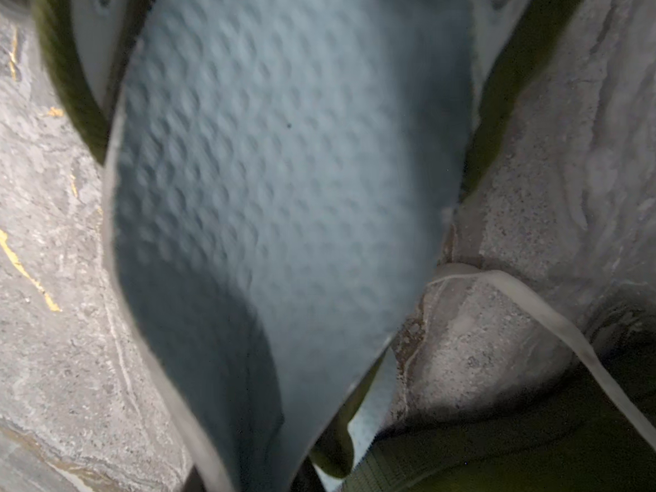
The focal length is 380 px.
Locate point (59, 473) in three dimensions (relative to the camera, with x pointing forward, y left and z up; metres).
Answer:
(0.166, 0.138, -0.110)

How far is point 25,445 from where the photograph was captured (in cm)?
15.6

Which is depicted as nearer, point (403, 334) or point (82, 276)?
point (82, 276)

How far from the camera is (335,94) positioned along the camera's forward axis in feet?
0.233

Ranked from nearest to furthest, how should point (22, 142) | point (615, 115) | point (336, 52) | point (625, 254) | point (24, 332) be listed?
point (336, 52), point (22, 142), point (24, 332), point (615, 115), point (625, 254)

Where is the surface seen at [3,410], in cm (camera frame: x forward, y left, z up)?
(14.6, 15.2, -7.2)

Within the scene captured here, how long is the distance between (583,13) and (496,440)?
0.191m

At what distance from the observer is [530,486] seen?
19.4 cm

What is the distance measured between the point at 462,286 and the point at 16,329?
0.213m

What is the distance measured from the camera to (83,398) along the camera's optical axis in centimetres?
15.8

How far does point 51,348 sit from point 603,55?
0.881ft

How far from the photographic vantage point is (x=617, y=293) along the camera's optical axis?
24.8cm

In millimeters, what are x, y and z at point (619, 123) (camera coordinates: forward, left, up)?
(205, -130, 52)

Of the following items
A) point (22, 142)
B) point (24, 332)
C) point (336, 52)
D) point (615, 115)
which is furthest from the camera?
point (615, 115)

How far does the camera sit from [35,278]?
0.442 feet

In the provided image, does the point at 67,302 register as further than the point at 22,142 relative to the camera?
Yes

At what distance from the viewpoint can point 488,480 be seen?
0.197m

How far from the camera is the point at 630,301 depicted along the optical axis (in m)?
0.254

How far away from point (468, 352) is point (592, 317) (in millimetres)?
77

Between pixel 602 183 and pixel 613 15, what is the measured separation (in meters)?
0.069

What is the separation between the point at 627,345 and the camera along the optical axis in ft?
0.878

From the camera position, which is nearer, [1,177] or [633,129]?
[1,177]

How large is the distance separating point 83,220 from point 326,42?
0.391ft
